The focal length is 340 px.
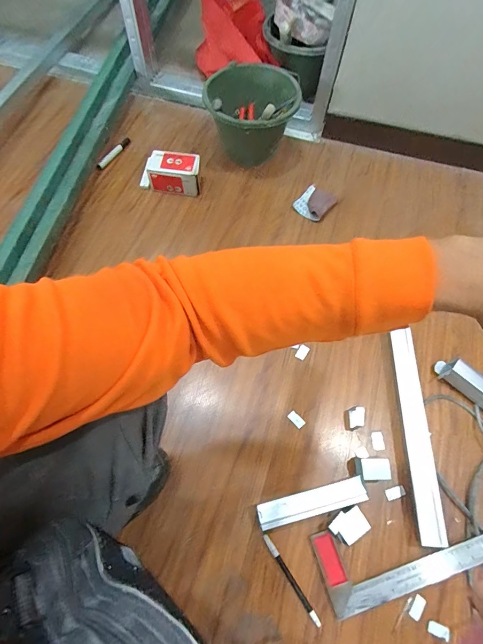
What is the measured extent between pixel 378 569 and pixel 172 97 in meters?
1.359

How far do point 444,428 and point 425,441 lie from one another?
0.072 meters

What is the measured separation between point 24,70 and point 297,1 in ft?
2.664

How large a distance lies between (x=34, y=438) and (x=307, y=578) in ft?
1.865

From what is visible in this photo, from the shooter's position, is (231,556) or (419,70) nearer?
(231,556)

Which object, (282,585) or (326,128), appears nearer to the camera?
(282,585)

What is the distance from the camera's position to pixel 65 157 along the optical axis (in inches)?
33.99

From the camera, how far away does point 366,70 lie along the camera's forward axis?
95.7 centimetres

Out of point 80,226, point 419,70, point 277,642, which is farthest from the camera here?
point 419,70

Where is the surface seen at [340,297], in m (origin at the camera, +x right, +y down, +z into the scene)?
(0.071, -0.017, 0.245)

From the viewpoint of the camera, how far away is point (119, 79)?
110.4 cm

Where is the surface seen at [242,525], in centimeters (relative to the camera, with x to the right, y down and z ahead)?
(0.1, 35.6, 59.7)

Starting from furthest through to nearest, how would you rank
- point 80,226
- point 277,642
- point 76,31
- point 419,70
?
point 76,31 → point 419,70 → point 80,226 → point 277,642

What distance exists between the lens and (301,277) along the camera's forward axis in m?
0.254

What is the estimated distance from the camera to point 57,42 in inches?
40.08

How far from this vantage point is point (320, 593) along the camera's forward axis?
1.884 feet

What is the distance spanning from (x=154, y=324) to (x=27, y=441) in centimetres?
10.7

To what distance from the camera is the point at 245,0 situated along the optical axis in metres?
1.006

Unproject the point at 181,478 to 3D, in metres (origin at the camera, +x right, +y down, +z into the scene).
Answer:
(-0.110, 0.290, 0.632)

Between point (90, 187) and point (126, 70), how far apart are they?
0.561 m

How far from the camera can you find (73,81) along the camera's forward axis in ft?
3.519

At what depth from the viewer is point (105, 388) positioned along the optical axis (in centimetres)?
21.8
